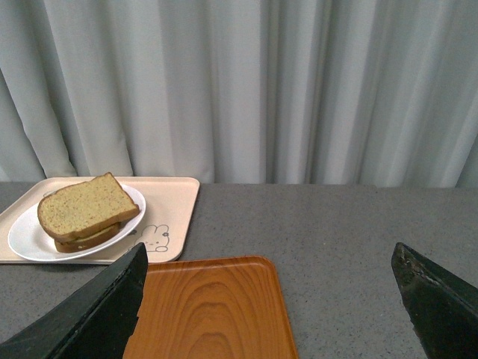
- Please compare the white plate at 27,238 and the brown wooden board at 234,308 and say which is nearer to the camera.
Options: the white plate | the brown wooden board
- the brown wooden board
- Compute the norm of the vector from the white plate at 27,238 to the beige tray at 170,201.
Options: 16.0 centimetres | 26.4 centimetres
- 26.4 centimetres
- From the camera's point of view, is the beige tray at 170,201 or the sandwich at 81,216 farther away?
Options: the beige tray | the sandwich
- the beige tray
